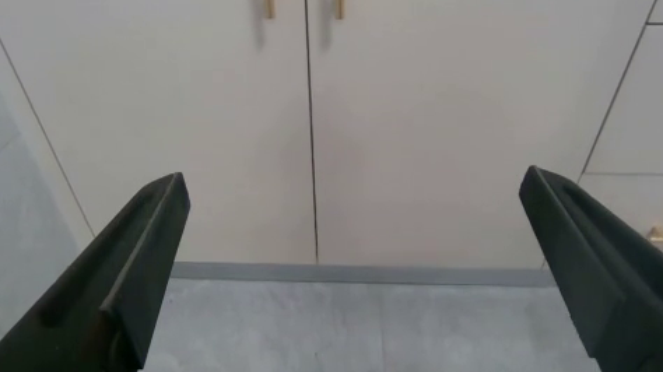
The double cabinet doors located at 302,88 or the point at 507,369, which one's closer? double cabinet doors located at 302,88
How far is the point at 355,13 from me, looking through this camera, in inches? 21.8
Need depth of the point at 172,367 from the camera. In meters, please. 0.829
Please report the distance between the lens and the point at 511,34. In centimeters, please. 56.8
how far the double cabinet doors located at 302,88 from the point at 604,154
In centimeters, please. 45.9
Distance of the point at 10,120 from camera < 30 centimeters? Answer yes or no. no
